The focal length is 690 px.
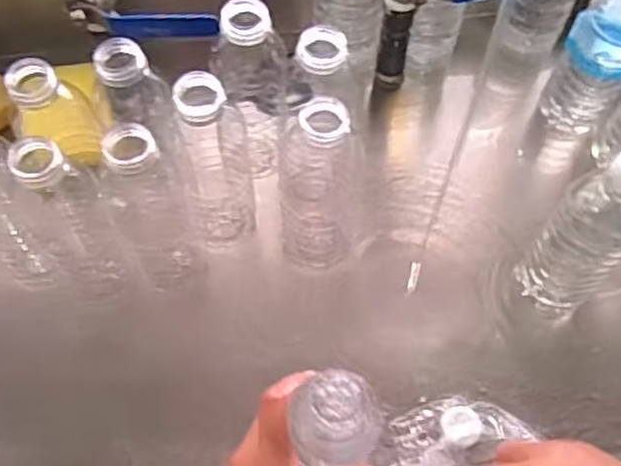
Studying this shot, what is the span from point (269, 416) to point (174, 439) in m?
0.144

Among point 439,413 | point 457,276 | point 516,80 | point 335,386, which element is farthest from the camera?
point 516,80

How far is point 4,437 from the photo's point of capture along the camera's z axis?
1.707 feet

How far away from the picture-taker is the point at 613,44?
0.542m

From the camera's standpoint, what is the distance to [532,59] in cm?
70.6

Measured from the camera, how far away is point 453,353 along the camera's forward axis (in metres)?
0.550

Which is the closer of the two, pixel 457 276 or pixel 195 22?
pixel 195 22

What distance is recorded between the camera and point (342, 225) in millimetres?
590

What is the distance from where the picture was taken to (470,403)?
519mm

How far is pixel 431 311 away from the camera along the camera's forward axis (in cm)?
56.4

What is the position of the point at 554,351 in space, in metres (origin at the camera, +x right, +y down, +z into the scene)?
(0.195, 0.096, 0.543)

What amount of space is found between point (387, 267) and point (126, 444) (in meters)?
0.253

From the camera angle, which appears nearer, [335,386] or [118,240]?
[335,386]

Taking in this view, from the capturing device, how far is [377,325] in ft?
1.832

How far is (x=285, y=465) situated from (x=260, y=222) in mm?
258

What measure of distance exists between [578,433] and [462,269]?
0.516 feet

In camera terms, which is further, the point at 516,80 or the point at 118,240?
the point at 516,80

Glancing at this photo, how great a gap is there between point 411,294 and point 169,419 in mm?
220

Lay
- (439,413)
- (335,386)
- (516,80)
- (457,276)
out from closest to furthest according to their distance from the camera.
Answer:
1. (335,386)
2. (439,413)
3. (457,276)
4. (516,80)

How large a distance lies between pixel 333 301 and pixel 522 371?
161 mm

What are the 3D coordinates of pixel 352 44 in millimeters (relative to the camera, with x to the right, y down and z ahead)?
(39, -174, 665)

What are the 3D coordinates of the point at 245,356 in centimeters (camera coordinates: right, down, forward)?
(-5.2, 9.9, 53.8)

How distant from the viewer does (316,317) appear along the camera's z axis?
0.555 metres
